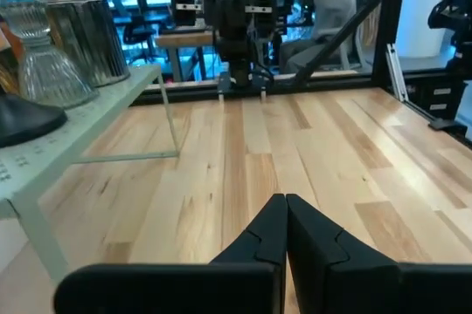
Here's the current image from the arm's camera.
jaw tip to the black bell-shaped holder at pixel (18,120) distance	215 mm
